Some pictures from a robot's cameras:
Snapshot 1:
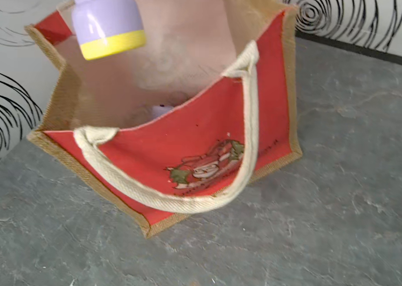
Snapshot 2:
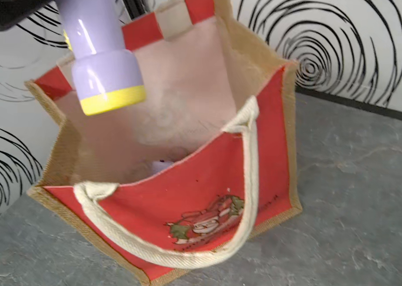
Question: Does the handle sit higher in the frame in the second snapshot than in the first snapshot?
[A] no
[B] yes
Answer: [A] no

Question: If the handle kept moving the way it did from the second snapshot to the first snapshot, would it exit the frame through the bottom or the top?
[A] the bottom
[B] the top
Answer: [B] the top

